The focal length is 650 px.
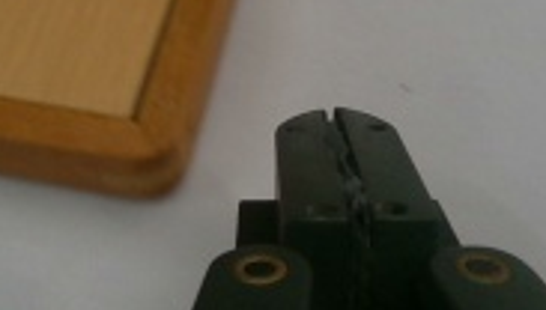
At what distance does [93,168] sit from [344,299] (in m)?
0.07

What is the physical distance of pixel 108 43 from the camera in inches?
5.21

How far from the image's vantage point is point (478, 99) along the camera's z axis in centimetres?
15.2

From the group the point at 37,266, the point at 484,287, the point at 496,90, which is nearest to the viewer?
the point at 484,287

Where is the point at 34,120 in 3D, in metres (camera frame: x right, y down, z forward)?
(-0.046, -0.007, 0.125)

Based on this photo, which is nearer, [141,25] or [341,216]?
[341,216]

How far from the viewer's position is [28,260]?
0.437ft

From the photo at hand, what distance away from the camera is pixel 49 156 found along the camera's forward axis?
0.13 meters

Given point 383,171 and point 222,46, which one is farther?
point 222,46

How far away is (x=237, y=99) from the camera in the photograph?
151mm

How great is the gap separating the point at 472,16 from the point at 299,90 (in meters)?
0.05

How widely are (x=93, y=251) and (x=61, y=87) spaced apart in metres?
0.03

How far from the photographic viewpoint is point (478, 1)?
166mm

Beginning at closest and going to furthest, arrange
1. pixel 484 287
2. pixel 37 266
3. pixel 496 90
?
pixel 484 287
pixel 37 266
pixel 496 90

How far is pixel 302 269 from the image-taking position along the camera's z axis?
0.07 m

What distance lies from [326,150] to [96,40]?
6.4 centimetres

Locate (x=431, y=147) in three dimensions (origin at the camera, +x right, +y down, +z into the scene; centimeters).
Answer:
(3.6, -0.2, 14.6)

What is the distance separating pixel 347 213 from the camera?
0.255 ft

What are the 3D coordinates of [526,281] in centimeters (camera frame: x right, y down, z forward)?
(2.7, 1.3, 6.9)

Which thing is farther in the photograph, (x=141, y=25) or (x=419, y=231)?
(x=141, y=25)

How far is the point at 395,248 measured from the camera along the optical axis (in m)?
0.07

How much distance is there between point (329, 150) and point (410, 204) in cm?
1.7
